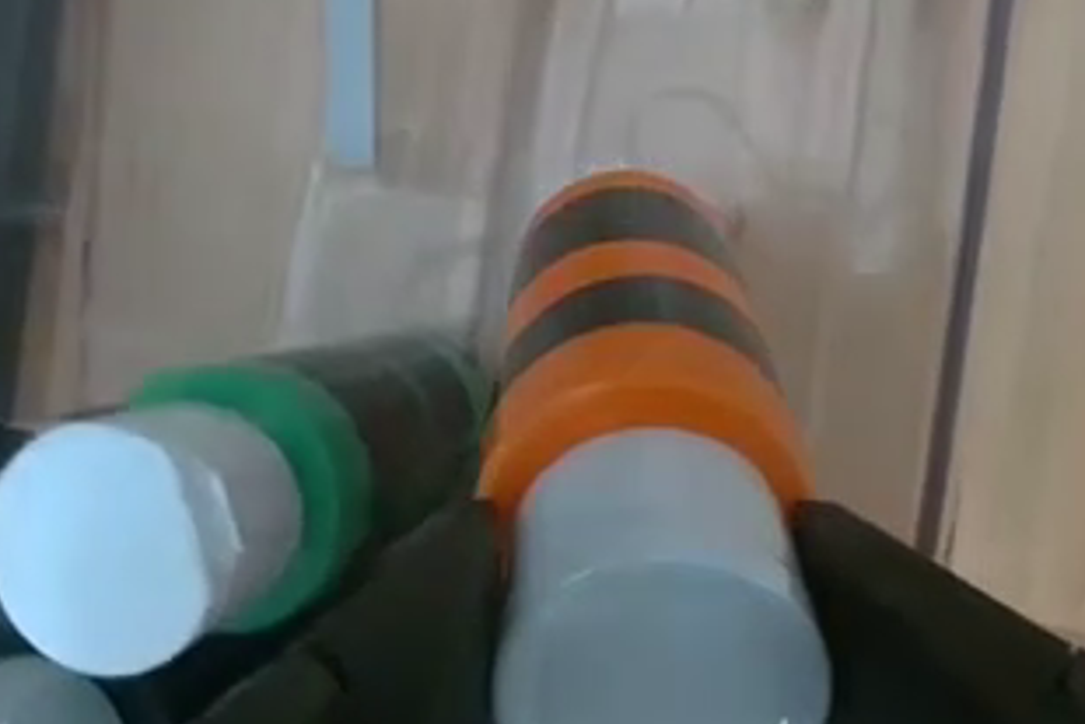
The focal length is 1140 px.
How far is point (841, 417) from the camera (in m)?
0.201
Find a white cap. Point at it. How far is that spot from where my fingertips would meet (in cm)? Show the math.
Where the fingertips would meet: at (676, 551), depth ≈ 11.0 cm
White cap: at (148, 494), depth ≈ 11.2 cm
Ahead = object depth − fingertip depth = 11.2 − 11.0 = 0.2 cm
Right of the fingertips ≈ -5.2 cm
Down from the fingertips ≈ -0.5 cm
Distance = √(ahead² + right² + down²) = √(0.2² + (-5.2)² + (-0.5)²) = 5.2 cm
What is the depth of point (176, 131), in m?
0.224
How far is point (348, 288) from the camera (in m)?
0.218
